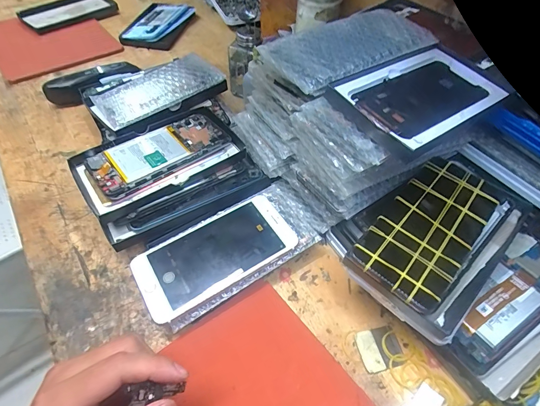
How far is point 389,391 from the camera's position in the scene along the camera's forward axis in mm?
289

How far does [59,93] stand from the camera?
507mm

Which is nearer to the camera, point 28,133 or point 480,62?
point 480,62

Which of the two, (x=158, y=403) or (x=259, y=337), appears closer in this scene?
(x=158, y=403)

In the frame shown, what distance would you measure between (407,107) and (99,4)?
2.306ft

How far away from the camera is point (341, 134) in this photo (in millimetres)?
279

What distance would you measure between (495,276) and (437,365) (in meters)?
0.101

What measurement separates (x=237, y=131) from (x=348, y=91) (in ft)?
0.567

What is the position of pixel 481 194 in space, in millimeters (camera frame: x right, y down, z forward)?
(203, -8, 318)

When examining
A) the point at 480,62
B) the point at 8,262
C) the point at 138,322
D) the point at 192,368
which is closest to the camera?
the point at 192,368

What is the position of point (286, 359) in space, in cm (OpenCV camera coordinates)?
(1.5, 14.0, 29.7)

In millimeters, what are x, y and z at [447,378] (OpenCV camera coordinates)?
(157, 155, 294)

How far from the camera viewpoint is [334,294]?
343 mm

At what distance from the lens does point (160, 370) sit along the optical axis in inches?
8.82

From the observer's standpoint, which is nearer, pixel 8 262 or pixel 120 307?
pixel 120 307

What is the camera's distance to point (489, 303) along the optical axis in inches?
11.83

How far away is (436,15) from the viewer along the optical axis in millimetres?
423

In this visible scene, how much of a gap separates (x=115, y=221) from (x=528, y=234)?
1.409ft

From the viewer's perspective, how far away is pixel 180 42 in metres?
0.623

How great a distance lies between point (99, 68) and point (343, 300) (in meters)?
0.492

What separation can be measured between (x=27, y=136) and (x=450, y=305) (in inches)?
21.67

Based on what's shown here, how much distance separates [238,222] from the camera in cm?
34.8

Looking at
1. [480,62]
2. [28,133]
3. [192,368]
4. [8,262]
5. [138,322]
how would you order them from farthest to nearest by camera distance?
[8,262] → [28,133] → [480,62] → [138,322] → [192,368]
